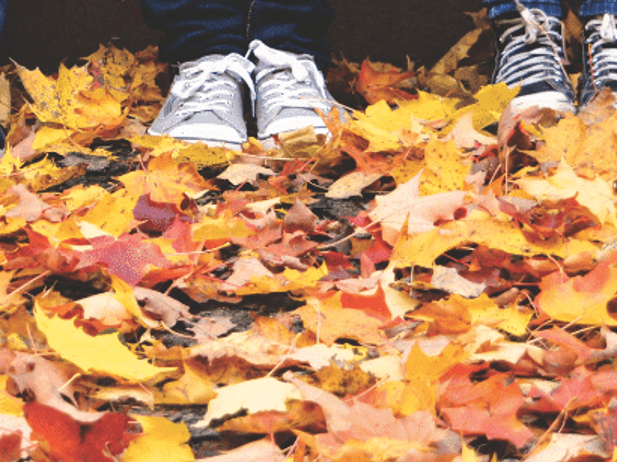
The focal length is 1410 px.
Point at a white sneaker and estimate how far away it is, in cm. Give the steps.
Location: (206, 103)
Edges: (167, 136), (249, 62)
Apparent size = √((249 − 167)² + (136 − 62)²) = 110 px
Physical size ≈ 12.5 cm
Depth = focal length × physical size / apparent size = 1410 × 12.5 / 110 = 160.2 cm
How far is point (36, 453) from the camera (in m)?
0.922
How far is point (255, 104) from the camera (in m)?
1.642
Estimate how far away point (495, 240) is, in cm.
119.7
